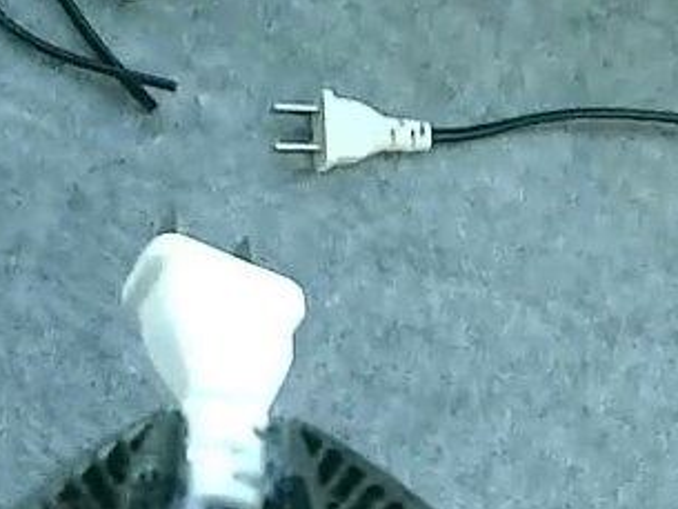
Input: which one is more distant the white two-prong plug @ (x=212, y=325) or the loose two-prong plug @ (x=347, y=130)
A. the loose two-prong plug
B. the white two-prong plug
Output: A
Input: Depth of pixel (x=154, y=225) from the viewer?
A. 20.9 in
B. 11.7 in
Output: B
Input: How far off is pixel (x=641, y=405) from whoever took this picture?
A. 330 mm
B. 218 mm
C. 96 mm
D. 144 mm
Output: A
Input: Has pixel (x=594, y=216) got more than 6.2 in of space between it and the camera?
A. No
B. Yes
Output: B
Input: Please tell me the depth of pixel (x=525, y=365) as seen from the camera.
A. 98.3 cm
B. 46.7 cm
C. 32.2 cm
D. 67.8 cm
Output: C
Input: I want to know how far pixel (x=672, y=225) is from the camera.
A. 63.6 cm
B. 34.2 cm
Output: B
